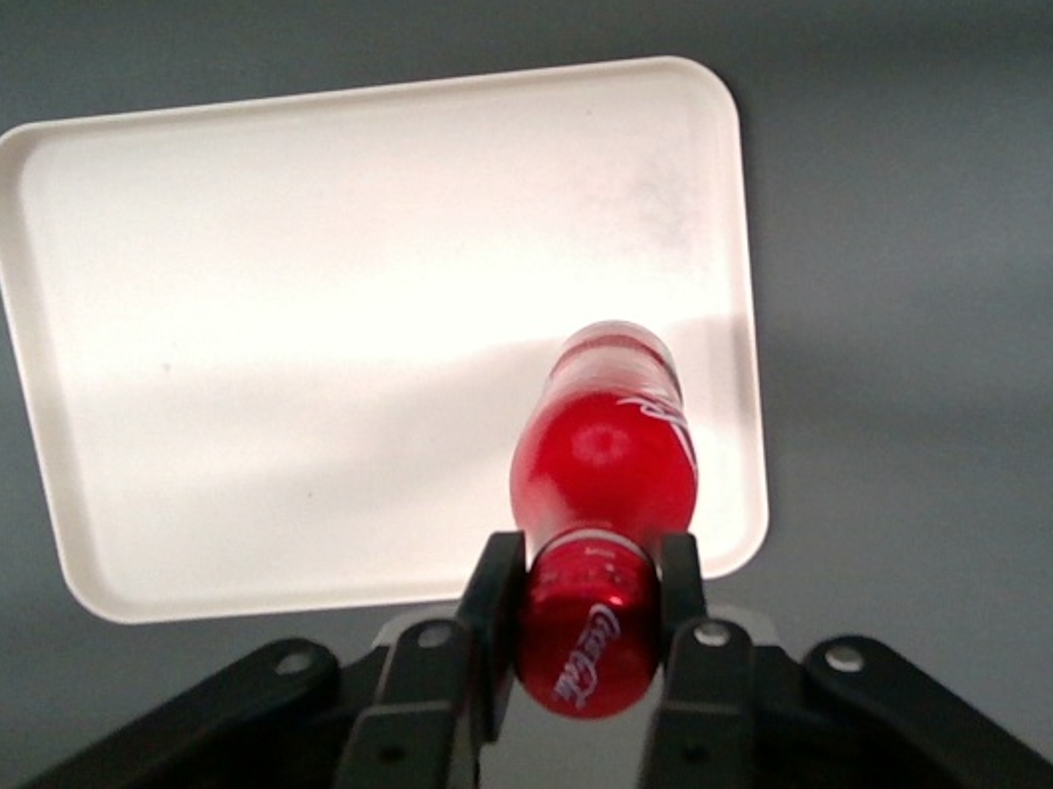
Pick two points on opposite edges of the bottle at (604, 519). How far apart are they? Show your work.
True size ≈ 4.2 cm
Opposite edges: (516, 519), (689, 519)
Size in pixels = 689 - 516 = 173 px
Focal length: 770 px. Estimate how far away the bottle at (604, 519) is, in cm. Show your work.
Distance = focal length · true size / size in pixels = 770 · 4.2 / 173 = 18.7 cm
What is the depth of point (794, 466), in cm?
40.4
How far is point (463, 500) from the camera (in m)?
0.405
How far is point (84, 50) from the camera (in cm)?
37.4
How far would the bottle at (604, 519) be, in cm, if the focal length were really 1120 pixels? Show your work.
Distance = focal length · true size / size in pixels = 1120 · 4.2 / 173 = 27.2 cm
